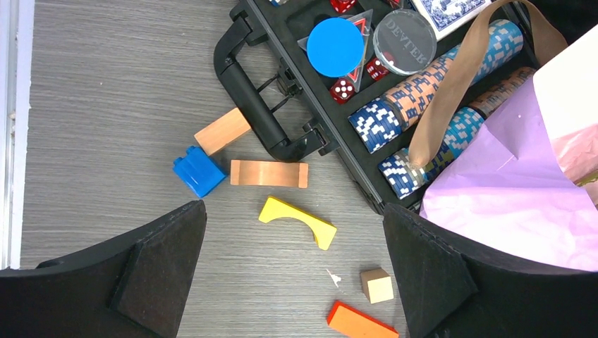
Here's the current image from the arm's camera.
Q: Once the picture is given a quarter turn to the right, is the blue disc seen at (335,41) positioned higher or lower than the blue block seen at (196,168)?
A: Lower.
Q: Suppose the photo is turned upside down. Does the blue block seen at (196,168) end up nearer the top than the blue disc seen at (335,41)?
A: Yes.
